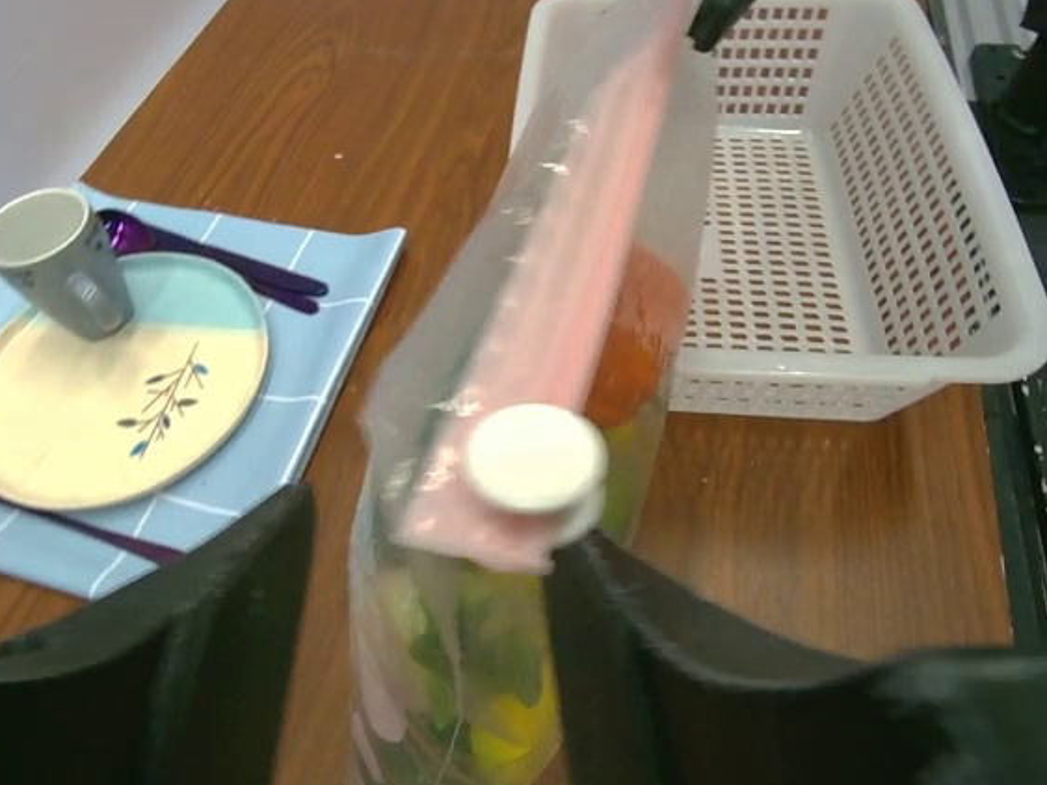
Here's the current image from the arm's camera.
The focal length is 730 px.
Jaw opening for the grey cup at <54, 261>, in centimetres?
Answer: Best guess: 6.6 cm.
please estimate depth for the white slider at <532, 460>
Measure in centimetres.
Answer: About 12.1 cm from the camera.
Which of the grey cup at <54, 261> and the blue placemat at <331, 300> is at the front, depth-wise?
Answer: The grey cup is nearer.
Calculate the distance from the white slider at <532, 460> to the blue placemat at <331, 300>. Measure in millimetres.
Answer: Roughly 416 mm in a straight line.
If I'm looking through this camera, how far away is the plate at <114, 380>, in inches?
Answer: I'd say 19.2 in.
